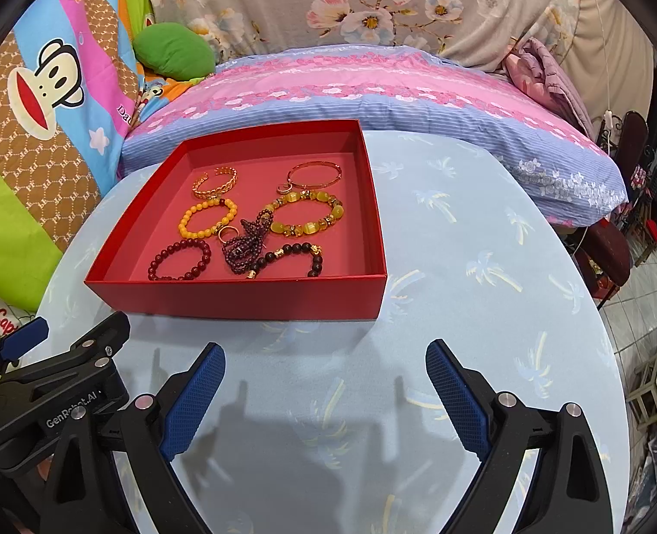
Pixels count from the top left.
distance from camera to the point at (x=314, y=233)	9 inches
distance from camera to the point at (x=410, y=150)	13 inches
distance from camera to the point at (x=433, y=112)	15 inches
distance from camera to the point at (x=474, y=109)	15 inches
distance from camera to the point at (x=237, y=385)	6 inches
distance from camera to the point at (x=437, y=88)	19 inches
